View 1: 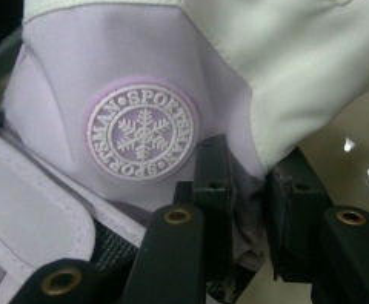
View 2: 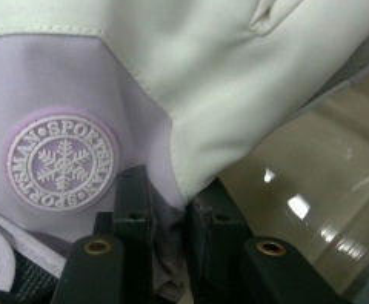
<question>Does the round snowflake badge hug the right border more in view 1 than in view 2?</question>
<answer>yes</answer>
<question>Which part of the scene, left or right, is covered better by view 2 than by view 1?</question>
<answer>right</answer>
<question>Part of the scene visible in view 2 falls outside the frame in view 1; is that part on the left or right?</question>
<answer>right</answer>
